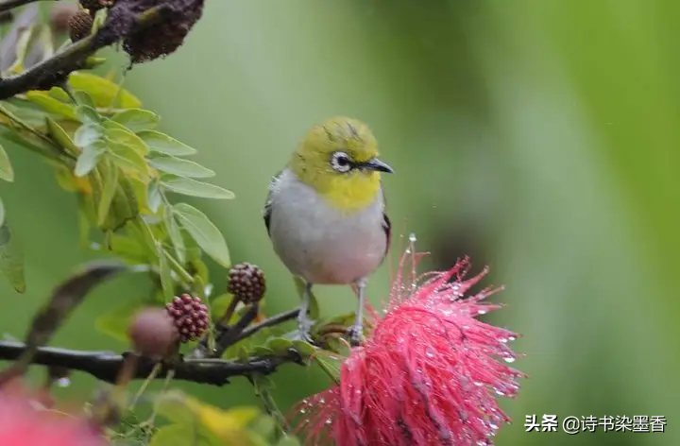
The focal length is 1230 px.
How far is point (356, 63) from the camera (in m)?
0.579
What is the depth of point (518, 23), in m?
0.584
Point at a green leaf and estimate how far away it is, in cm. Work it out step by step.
Pixel: (195, 188)
Opposite edges: (161, 180), (233, 196)
Apparent size = sqrt((233 - 161)^2 + (196 - 180)^2) = 74 px
Physical size ≈ 2.1 cm
Distance = focal length * physical size / apparent size = 1230 * 2.1 / 74 = 34.9 cm
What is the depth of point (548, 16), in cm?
56.2
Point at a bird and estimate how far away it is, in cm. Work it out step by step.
Pixel: (331, 213)
Opposite edges: (310, 339), (334, 118)
Apparent size = sqrt((334 - 310)^2 + (339 - 118)^2) = 222 px
Physical size ≈ 8.0 cm
Distance = focal length * physical size / apparent size = 1230 * 8.0 / 222 = 44.3 cm
